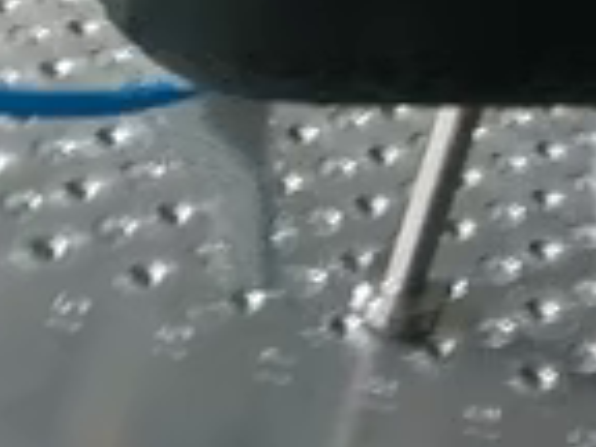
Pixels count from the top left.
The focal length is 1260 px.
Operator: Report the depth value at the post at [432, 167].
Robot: 230 mm
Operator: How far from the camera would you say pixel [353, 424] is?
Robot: 228 mm
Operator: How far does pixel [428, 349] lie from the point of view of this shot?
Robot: 247 mm
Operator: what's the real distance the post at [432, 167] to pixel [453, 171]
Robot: 4 mm
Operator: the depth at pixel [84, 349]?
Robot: 230 mm
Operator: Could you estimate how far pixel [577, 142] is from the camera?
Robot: 313 mm
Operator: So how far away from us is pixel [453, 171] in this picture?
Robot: 230 mm
